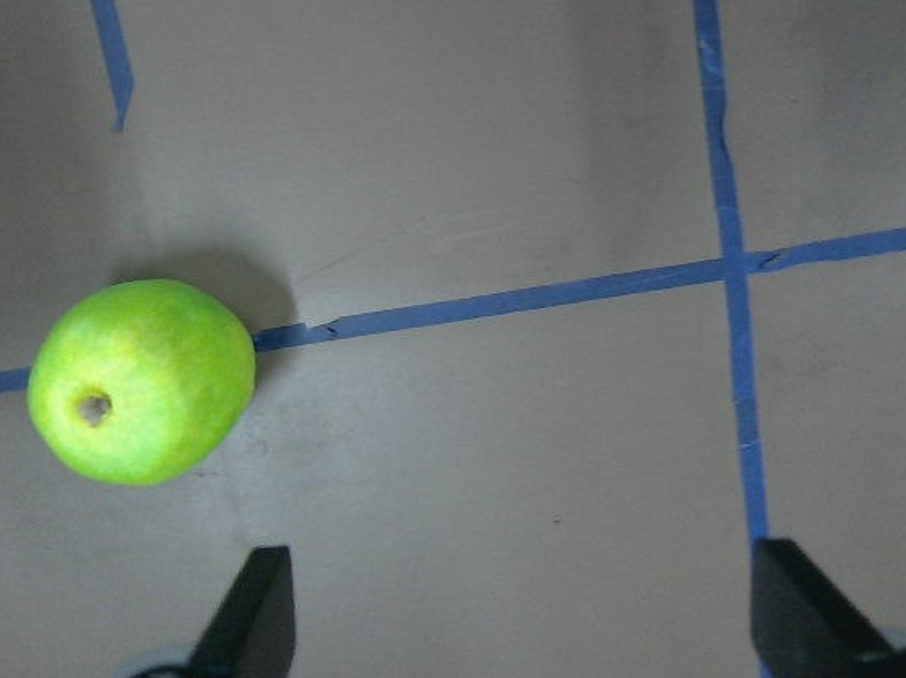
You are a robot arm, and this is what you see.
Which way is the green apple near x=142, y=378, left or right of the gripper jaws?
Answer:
left
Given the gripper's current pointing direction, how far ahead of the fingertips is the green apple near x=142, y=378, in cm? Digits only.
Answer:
11
